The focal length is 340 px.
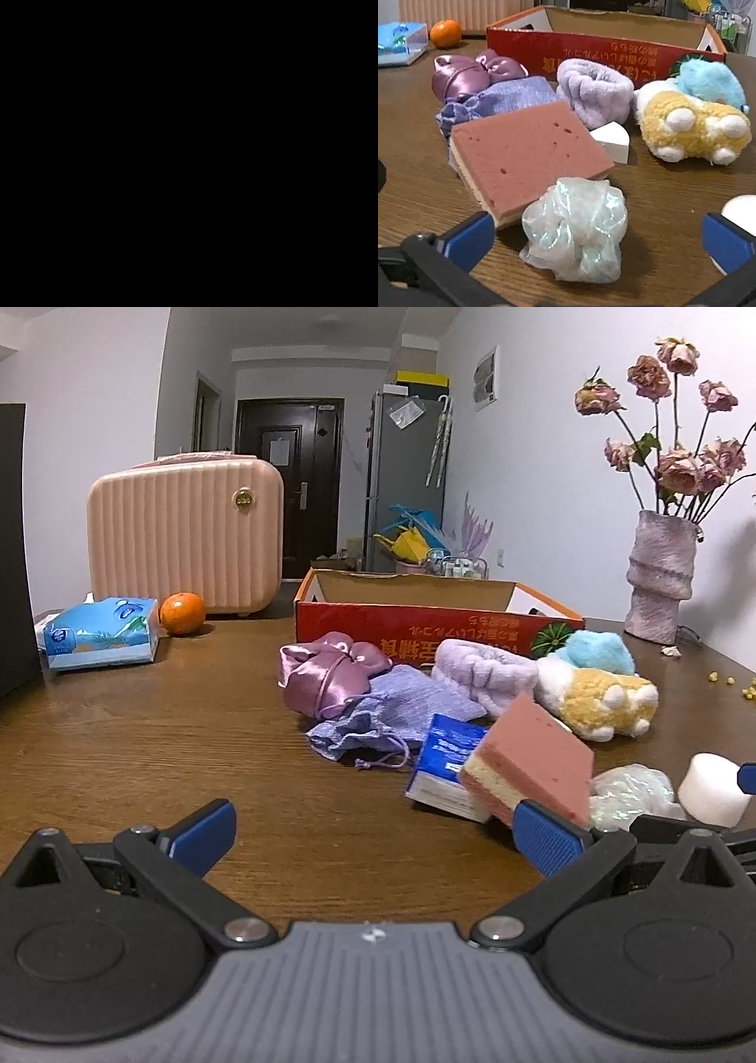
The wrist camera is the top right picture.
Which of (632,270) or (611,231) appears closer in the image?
(611,231)

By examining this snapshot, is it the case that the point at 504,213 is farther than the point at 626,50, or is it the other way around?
the point at 626,50

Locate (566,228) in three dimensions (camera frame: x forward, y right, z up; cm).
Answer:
(17.8, -0.1, -4.0)

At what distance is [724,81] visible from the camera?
29.9cm

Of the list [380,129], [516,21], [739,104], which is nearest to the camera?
[739,104]

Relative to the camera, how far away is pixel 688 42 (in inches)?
23.00

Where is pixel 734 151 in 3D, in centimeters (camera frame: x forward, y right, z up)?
(27.7, 15.1, 0.1)

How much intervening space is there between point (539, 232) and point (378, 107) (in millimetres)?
337

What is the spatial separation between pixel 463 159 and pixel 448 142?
0.124 metres

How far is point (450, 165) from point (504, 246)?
0.111 metres

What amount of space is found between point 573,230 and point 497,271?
0.063 m

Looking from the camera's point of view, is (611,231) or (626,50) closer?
(611,231)

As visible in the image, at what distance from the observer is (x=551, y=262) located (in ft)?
0.592

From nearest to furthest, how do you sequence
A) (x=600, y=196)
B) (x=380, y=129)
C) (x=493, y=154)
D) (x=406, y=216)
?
(x=600, y=196)
(x=493, y=154)
(x=406, y=216)
(x=380, y=129)

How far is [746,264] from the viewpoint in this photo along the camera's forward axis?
71 millimetres

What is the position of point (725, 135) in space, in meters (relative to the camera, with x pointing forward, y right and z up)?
(0.270, 0.137, 0.015)

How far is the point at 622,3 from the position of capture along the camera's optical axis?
457.5cm

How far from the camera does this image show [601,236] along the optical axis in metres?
0.174

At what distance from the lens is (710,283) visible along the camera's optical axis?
188mm

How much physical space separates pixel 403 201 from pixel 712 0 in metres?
2.721

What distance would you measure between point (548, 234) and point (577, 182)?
0.035 meters

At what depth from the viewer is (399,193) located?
0.259m

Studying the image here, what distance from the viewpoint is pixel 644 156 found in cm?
30.9
